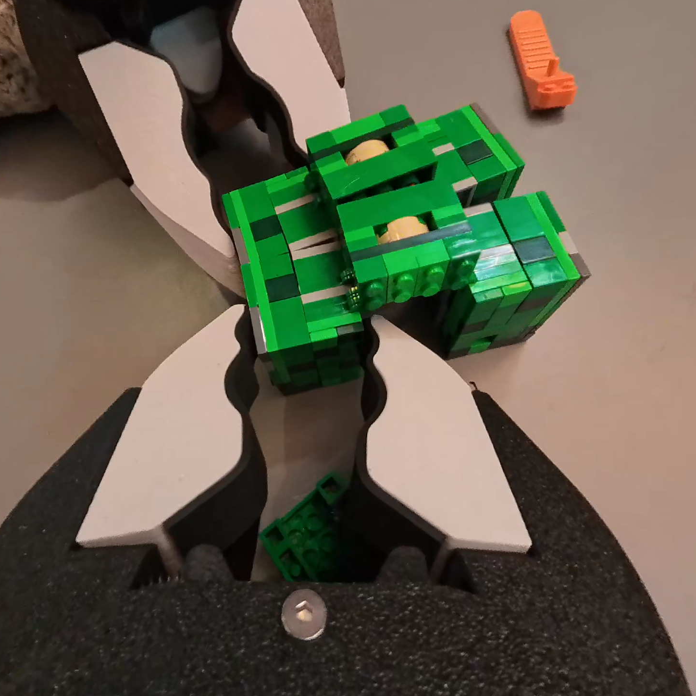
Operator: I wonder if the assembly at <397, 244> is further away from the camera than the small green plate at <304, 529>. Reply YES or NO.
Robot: NO.
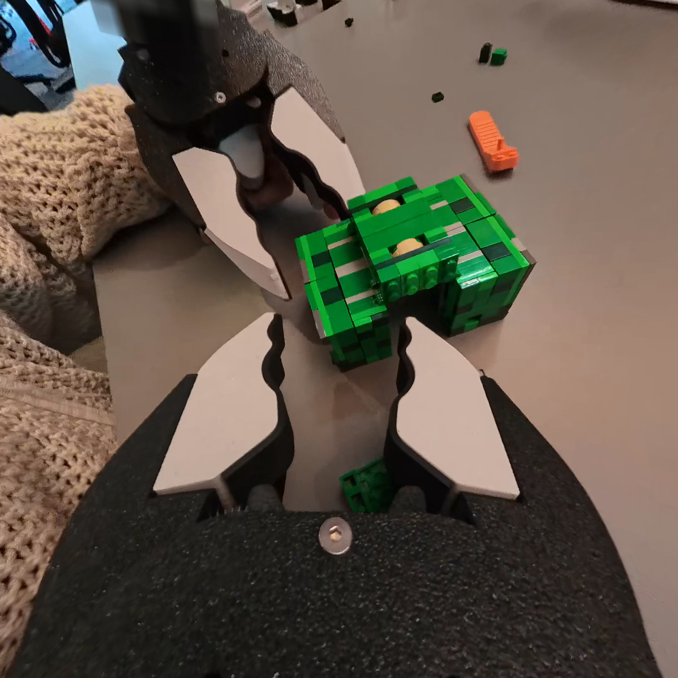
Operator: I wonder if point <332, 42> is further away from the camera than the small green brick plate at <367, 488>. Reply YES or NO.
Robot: YES.
